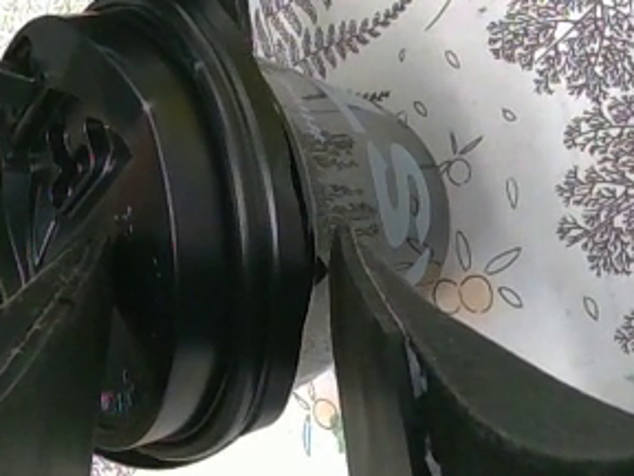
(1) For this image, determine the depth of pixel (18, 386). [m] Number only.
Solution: 0.085
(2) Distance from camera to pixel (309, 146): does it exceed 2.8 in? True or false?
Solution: true
